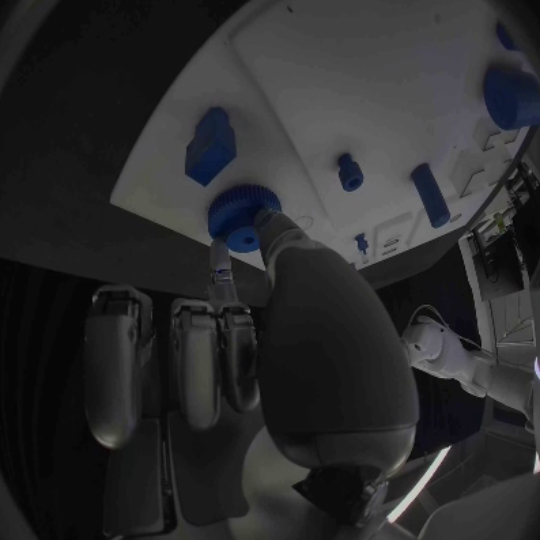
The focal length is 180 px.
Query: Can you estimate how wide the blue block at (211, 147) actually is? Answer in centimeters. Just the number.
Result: 3
